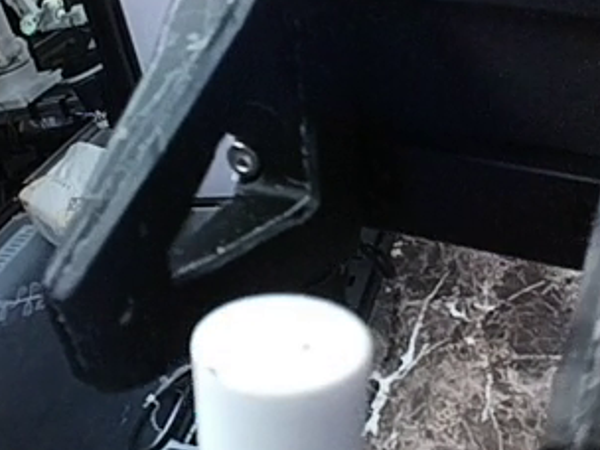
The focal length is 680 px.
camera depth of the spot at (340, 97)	4.5 inches.
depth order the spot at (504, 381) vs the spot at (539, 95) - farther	The spot at (504, 381).
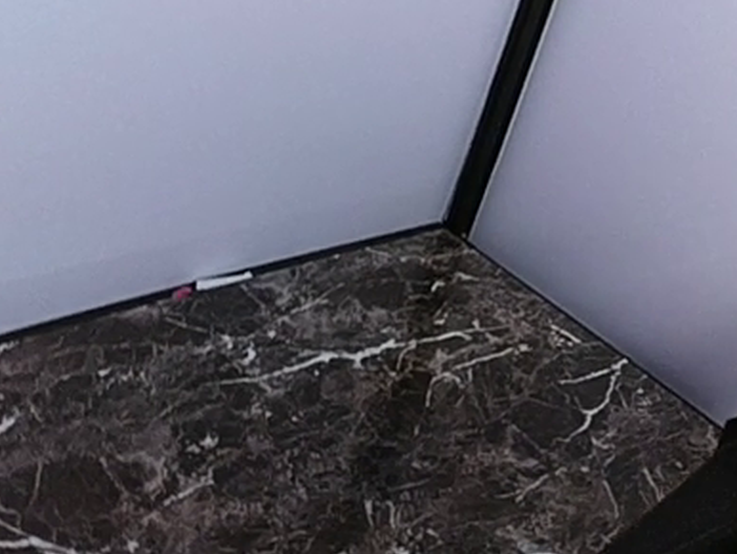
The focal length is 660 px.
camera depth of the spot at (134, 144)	21.2 inches.
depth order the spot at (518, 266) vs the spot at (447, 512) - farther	The spot at (518, 266).
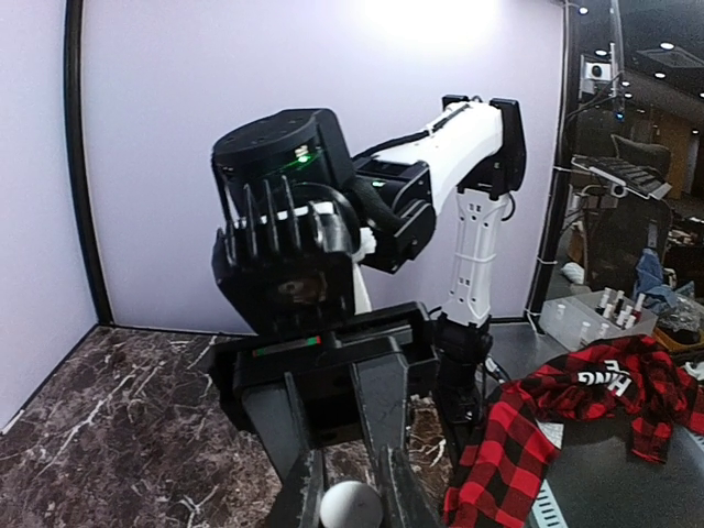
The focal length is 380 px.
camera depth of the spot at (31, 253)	21.6 inches.
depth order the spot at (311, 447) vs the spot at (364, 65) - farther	The spot at (364, 65).
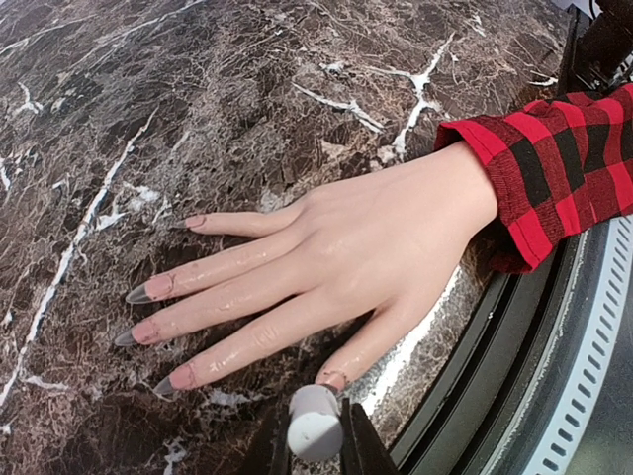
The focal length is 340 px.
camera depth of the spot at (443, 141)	7.2 inches.
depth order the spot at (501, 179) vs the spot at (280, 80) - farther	The spot at (280, 80).
